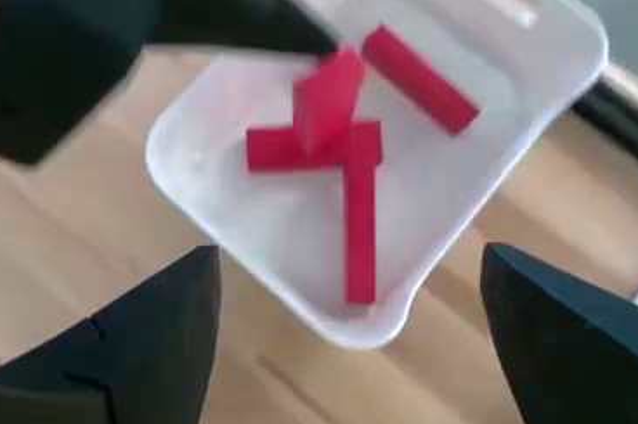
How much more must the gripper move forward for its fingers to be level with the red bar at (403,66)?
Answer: 9.1 inches.
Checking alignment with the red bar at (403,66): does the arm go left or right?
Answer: Right.
